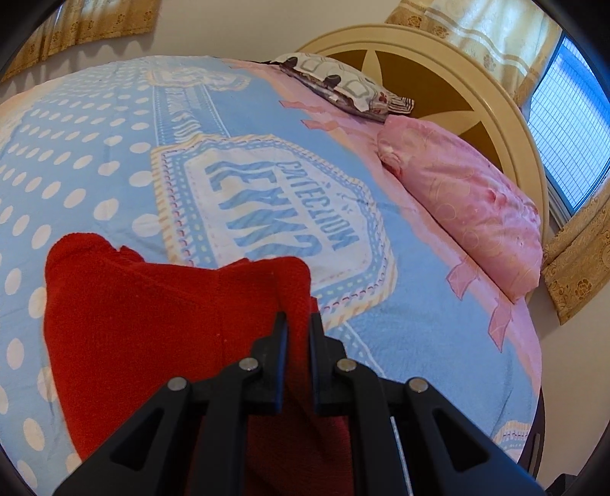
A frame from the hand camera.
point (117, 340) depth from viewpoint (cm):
12.0
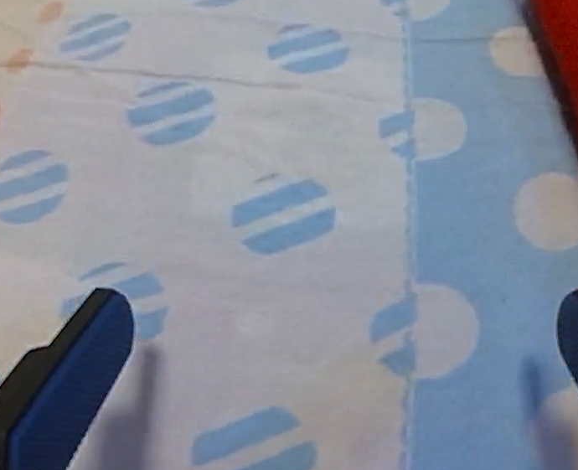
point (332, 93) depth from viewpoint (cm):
17.6
